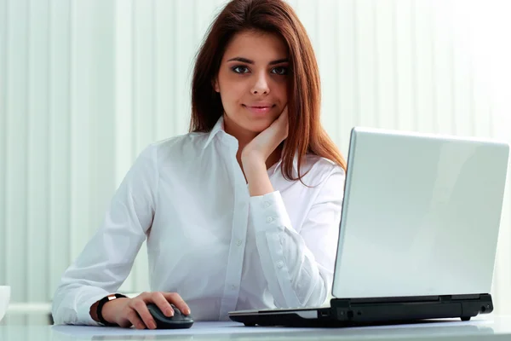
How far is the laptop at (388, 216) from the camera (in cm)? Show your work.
Opposite edges: (230, 313), (487, 313)
Real span ~ 30.2 cm
Span in pixels = 487 - 230 = 257 px
Focal length ~ 1260 px
Distance = focal length * real span / span in pixels = 1260 * 30.2 / 257 = 148.1 cm
